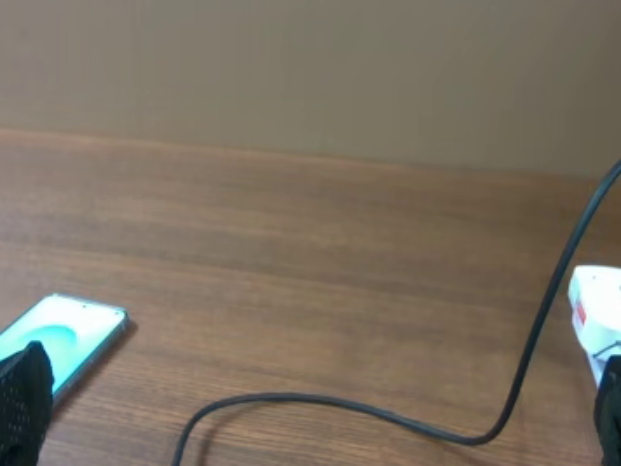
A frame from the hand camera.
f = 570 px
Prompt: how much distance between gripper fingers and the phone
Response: About 324 millimetres.

